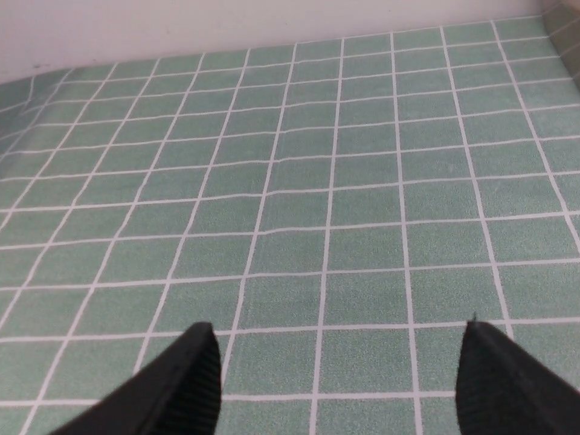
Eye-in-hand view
How much deeper does the surface at (368, 23) sit in the image than the surface at (106, 163)? Report lengths in centimetres. Just the number.
Answer: 11.2
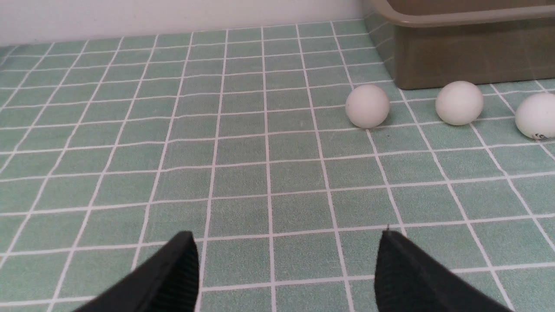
How much deeper does the surface at (185, 95) sit in the image than the surface at (123, 178)? Report lengths in centimetres. Just the number.
Answer: 9.1
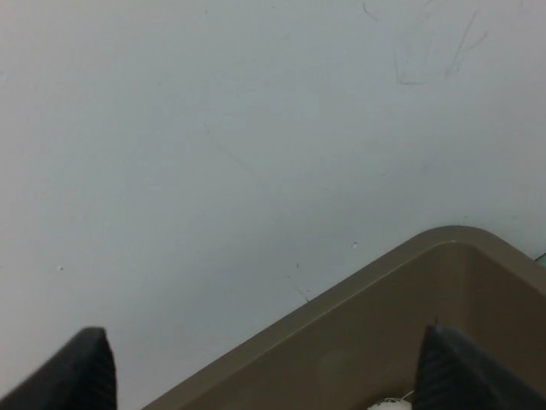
How much deeper does the surface at (388, 356) sit in the image than the surface at (141, 69)? Report lengths in centimetres. Just the number.
Answer: 14.1
